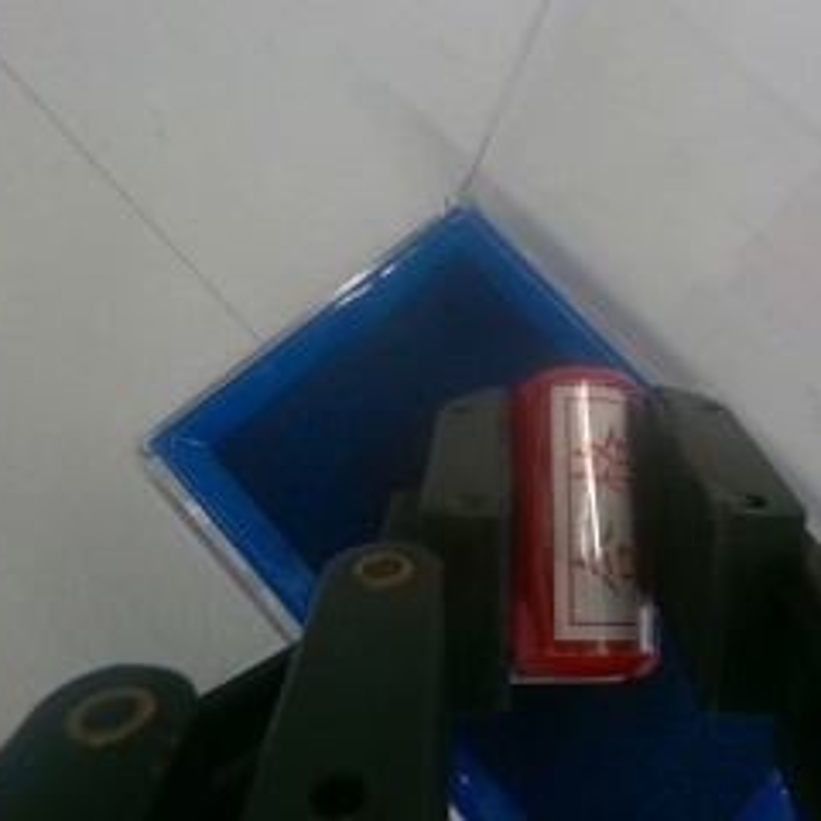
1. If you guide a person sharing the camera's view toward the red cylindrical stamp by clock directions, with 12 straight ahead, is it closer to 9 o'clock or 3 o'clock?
3 o'clock.
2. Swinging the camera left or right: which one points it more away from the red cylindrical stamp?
Left.
